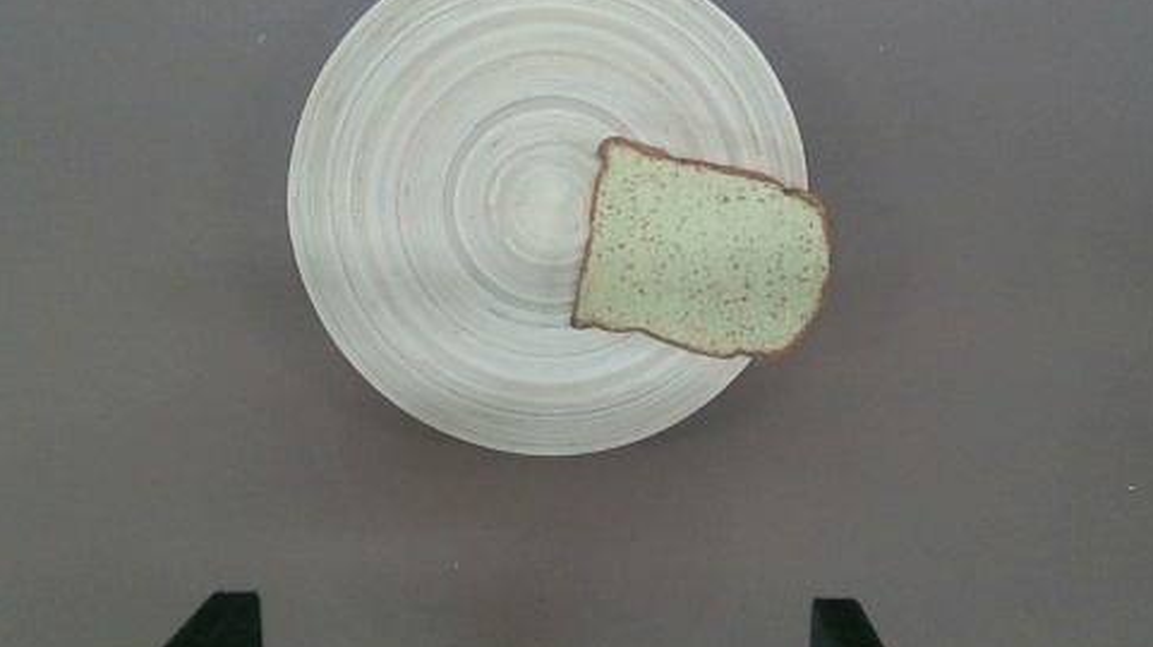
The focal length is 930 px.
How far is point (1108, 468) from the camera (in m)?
0.620
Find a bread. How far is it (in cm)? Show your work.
Position in the image: (703, 250)
Edge pixels: (588, 229), (824, 283)
Span in the image = sqrt((824 - 588)^2 + (283 - 229)^2) = 242 px
Actual span: about 14.0 cm
Distance = focal length * actual span / span in the image = 930 * 14.0 / 242 = 53.8 cm
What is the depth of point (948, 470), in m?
0.619
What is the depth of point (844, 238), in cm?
58.4
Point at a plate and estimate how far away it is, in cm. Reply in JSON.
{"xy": [451, 192], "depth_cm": 56.2}
